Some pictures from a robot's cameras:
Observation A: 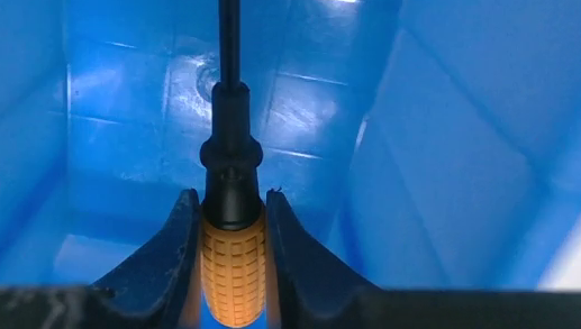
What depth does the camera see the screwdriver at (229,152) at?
5.0 in

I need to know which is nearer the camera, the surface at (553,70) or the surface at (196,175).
the surface at (553,70)

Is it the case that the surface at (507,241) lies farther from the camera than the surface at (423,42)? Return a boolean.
false

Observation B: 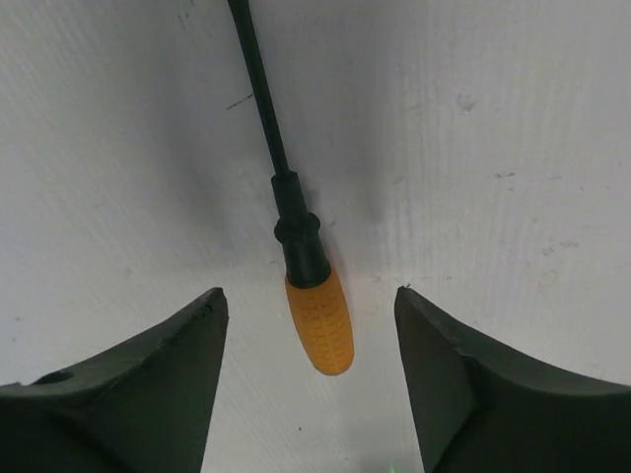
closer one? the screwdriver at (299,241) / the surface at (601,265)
the screwdriver at (299,241)

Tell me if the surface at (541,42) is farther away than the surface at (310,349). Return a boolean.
false

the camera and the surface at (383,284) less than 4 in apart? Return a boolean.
false

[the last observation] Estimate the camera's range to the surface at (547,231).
6.6 in

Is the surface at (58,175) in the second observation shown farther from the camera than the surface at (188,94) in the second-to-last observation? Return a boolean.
false

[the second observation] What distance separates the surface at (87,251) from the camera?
6.5 in

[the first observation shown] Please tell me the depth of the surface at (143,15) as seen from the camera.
7.1 in

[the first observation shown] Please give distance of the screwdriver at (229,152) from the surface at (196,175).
3.7 in

